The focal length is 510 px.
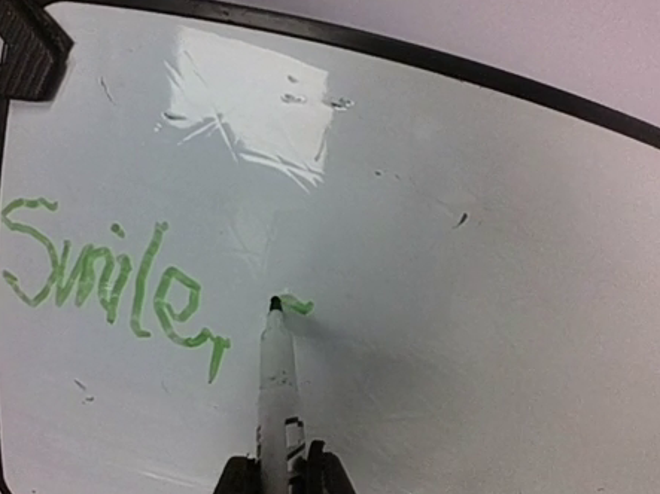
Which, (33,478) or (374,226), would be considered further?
(33,478)

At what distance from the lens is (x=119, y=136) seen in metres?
0.127

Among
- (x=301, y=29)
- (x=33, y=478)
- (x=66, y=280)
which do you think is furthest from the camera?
(x=33, y=478)

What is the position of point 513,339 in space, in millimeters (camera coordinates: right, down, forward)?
(52, 26, 137)

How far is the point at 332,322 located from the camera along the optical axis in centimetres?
13.7

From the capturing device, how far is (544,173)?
0.406ft

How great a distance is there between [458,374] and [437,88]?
0.078 metres

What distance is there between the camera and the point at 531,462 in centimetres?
14.9

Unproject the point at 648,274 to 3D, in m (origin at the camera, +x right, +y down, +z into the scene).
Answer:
(0.093, 0.009, 0.131)

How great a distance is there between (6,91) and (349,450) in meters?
0.146

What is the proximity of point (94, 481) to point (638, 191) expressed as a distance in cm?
20.0

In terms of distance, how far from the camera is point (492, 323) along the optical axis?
136mm

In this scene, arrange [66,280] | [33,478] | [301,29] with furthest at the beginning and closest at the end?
[33,478] → [66,280] → [301,29]

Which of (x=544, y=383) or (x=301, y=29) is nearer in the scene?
(x=301, y=29)

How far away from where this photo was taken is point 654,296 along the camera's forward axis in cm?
13.2

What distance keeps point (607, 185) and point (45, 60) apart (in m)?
0.156

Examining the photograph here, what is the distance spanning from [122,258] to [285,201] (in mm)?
49

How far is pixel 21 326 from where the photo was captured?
0.144 meters

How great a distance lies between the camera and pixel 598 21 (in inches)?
18.59

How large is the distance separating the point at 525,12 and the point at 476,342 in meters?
0.497

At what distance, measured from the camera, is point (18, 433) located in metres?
0.158

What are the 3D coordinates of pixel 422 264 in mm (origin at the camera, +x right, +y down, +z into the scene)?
(24, 4, 132)

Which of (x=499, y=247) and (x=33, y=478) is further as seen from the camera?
(x=33, y=478)
